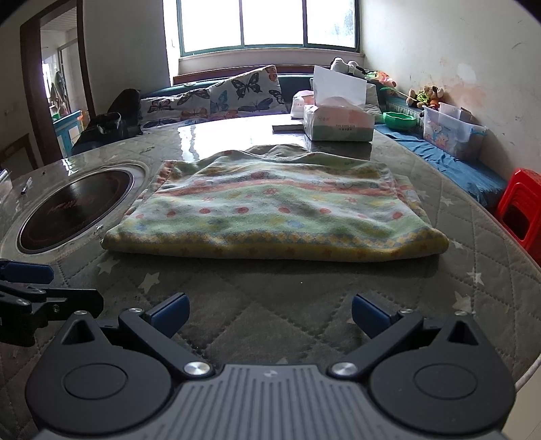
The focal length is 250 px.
From the tissue box at (338, 125) to the folded cloth at (277, 210) it is 28.3 cm.
Comparing how far the tissue box at (338, 125) and the quilted table cover at (270, 288) are from the camera, the farther is the tissue box.
From where the picture was taken, pixel (238, 206) is about 22.6 cm away.
